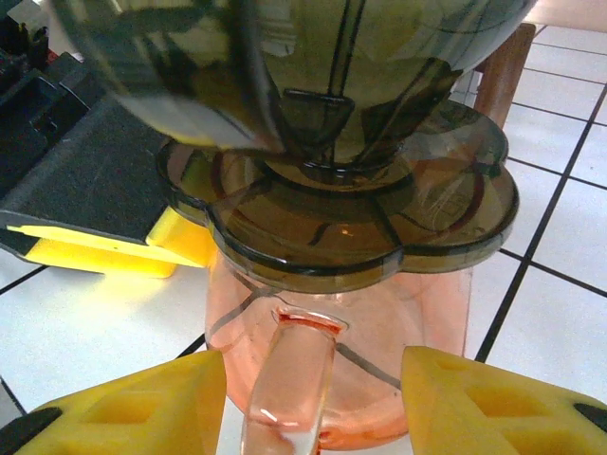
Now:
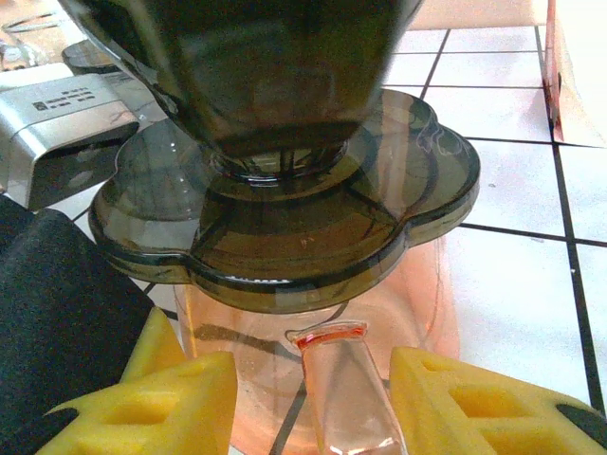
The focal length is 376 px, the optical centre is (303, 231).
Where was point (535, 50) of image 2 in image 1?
out of view
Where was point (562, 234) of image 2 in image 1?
out of view
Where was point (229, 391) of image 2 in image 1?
on the gripper
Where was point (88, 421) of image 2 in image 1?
on the gripper
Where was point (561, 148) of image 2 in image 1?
out of view
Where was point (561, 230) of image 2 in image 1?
out of view
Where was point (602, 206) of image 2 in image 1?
out of view
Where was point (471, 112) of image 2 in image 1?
out of view
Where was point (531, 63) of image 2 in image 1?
out of view
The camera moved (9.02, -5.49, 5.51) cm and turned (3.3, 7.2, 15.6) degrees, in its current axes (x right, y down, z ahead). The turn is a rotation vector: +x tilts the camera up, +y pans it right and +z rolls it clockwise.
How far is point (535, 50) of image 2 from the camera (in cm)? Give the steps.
Match in image 1: out of view, so can't triangulate
Estimated depth ≈ 38.7 cm
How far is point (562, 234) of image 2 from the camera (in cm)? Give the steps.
Match in image 1: out of view, so can't triangulate
Estimated depth ≈ 18.8 cm
